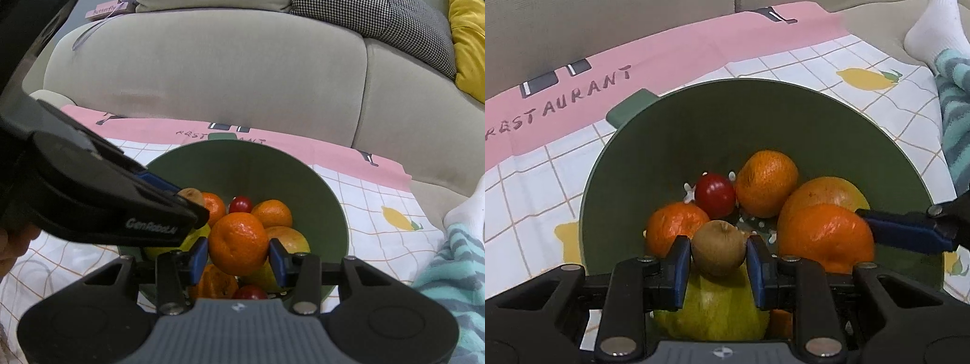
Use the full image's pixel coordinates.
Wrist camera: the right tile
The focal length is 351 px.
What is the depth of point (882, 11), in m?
0.563
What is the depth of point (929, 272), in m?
0.163
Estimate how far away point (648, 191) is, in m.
0.219
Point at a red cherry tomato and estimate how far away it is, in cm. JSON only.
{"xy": [716, 196], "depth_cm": 23.6}
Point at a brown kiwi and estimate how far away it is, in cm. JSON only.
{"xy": [719, 248], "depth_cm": 14.1}
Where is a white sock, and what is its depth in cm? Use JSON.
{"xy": [941, 13], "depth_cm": 42.3}
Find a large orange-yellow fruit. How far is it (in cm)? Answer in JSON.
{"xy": [824, 194], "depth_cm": 20.9}
